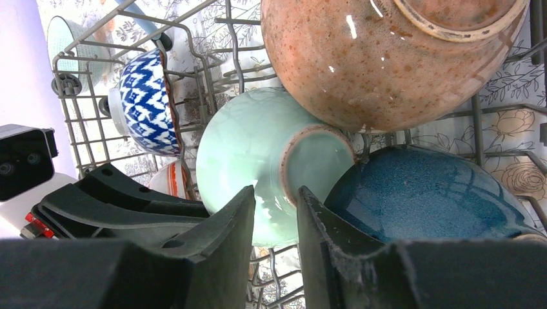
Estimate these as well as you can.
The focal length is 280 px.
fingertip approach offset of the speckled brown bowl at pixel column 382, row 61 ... 18 millimetres
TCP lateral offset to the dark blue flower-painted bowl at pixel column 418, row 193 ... right by 63 millimetres
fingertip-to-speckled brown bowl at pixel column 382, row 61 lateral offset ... right by 43 millimetres
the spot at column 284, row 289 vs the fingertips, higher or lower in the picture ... lower
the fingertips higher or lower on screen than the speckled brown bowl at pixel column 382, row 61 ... lower
